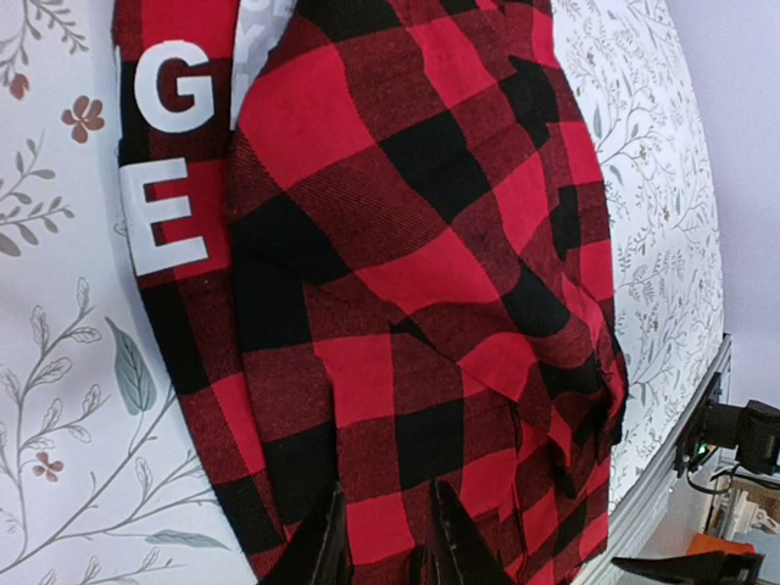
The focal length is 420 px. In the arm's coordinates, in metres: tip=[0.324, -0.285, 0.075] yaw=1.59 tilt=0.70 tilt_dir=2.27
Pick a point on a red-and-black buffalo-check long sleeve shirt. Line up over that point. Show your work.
Red-and-black buffalo-check long sleeve shirt: pixel (418, 219)
Spot straight below the gripper: (294, 422)
Error right in the picture ≈ 0.034 m
Error up in the picture ≈ 0.072 m
Picture right, in the arm's axes = (cos(yaw), sin(yaw)) = (cos(1.59), sin(1.59)) = (-0.019, 1.000)
Picture up, in the arm's axes = (-sin(yaw), cos(yaw)) = (-1.000, -0.019)
Move = error right · picture right + error up · picture up = 0.034 · (-0.019, 1.000) + 0.072 · (-1.000, -0.019) = (-0.073, 0.033) m
Target = tip + move = (0.324, -0.285) + (-0.073, 0.033) = (0.251, -0.252) m
Distance to move = √((-0.073)² + 0.033²) = 0.080 m
Lined up before moving (within 0.02 m)? 0.080 ≥ 0.02, so no
